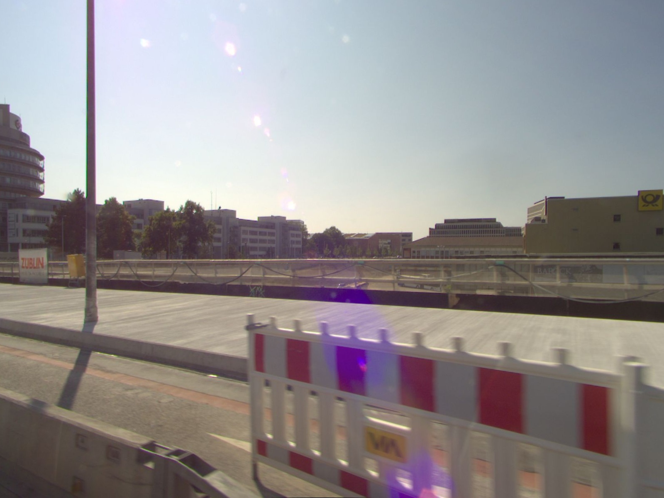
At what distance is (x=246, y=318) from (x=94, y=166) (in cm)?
448

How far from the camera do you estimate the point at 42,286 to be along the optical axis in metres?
17.6

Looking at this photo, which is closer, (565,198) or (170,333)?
(170,333)

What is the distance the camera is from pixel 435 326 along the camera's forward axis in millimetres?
7505

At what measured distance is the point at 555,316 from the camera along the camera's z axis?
8.87 meters

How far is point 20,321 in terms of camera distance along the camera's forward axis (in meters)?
8.83

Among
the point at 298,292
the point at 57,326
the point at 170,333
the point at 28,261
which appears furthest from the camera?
the point at 28,261

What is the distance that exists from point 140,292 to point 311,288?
681 centimetres

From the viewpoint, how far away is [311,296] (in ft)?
39.4

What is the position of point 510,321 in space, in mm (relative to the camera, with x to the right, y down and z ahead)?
(3380, 1329, 7823)

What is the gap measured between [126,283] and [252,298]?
7.94 metres

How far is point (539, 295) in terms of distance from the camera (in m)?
9.07

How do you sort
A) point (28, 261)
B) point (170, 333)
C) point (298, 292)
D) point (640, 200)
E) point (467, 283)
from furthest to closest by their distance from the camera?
point (640, 200), point (28, 261), point (298, 292), point (467, 283), point (170, 333)

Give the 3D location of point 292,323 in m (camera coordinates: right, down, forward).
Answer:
(-0.79, 1.41, 8.00)

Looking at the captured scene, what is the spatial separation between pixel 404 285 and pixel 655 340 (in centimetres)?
529

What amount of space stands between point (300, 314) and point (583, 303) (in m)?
5.97

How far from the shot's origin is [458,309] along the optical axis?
9906 millimetres

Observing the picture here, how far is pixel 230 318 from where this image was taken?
861cm

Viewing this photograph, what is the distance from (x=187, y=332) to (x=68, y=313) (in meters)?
4.44

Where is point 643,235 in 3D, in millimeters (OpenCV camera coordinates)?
(55797, -2280, 74765)

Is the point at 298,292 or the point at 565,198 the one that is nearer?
the point at 298,292

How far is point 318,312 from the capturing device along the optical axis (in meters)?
9.31
